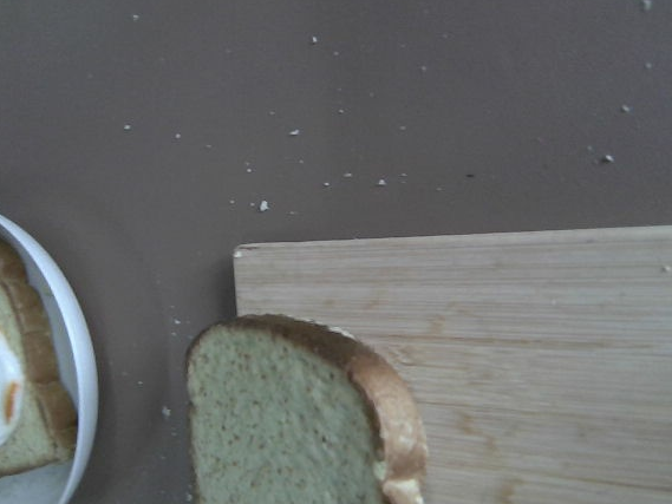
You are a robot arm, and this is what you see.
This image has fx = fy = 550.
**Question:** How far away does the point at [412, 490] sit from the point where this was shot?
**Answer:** 12.4 cm

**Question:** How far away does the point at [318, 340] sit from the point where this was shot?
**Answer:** 14.2 cm

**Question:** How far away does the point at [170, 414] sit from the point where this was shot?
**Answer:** 28.1 cm

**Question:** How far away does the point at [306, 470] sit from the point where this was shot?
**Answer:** 14.1 cm

